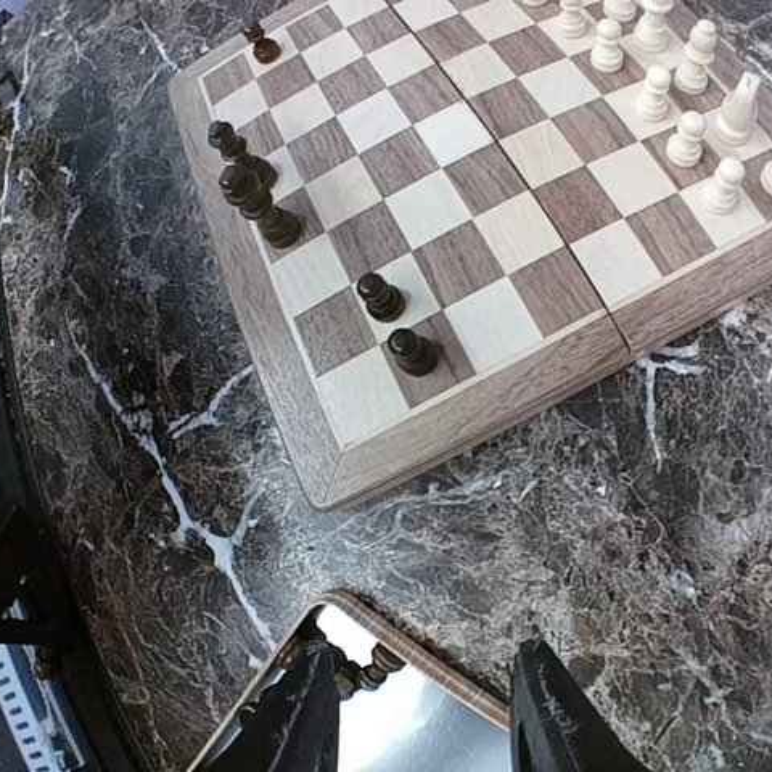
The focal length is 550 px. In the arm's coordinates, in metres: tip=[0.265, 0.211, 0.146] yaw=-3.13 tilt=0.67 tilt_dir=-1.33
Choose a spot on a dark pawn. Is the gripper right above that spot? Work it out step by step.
Dark pawn: at (385, 301)
Going straight down, the gripper lands at: (483, 573)
Offset right in the image ≈ -0.033 m
Offset up in the image ≈ 0.109 m
Image right, in the arm's axes = (cos(yaw), sin(yaw)) = (cos(-3.13), sin(-3.13)) = (-1.000, -0.012)
Image up, in the arm's axes = (-sin(yaw), cos(yaw)) = (0.012, -1.000)
Move = offset right × image right + offset up × image up = -0.033 × (-1.000, -0.012) + 0.109 × (0.012, -1.000) = (0.034, -0.109) m
New position = tip + move = (0.265, 0.211) + (0.034, -0.109) = (0.299, 0.102) m
Distance to move = √(0.034² + (-0.109)²) = 0.114 m
Lined up (within 0.02 m)? 0.114 ≥ 0.02, so no
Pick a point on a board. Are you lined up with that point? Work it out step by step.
Board: at (457, 156)
Going straight down, the gripper lands at: (483, 573)
Offset right in the image ≈ -0.003 m
Offset up in the image ≈ 0.182 m
Image right, in the arm's axes = (cos(yaw), sin(yaw)) = (cos(-3.13), sin(-3.13)) = (-1.000, -0.012)
Image up, in the arm's axes = (-sin(yaw), cos(yaw)) = (0.012, -1.000)
Move = offset right × image right + offset up × image up = -0.003 × (-1.000, -0.012) + 0.182 × (0.012, -1.000) = (0.005, -0.182) m
New position = tip + move = (0.265, 0.211) + (0.005, -0.182) = (0.270, 0.029) m
Distance to move = √(0.005² + (-0.182)²) = 0.182 m
Lined up (within 0.02 m)? 0.182 ≥ 0.02, so no
